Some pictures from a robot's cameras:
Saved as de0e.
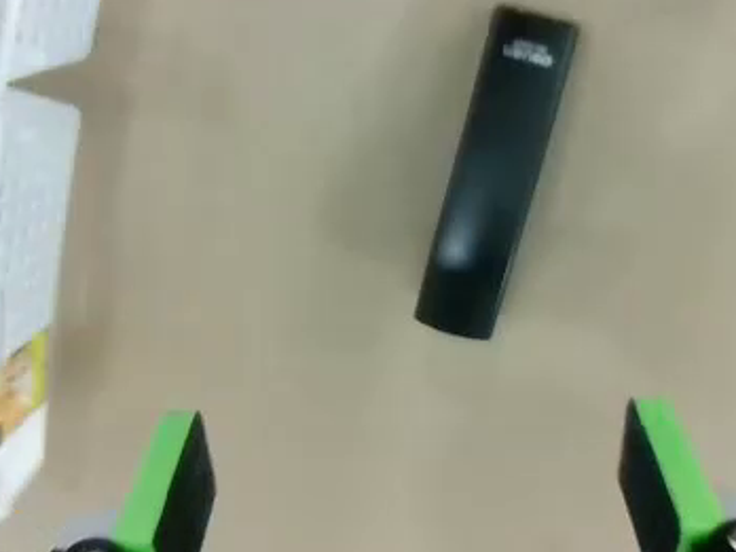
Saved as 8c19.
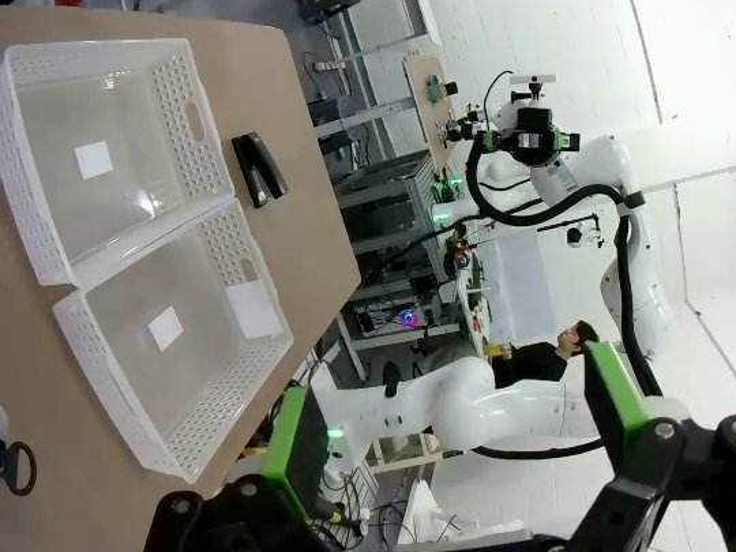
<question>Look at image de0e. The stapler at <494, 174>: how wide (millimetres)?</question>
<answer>About 27 mm.</answer>
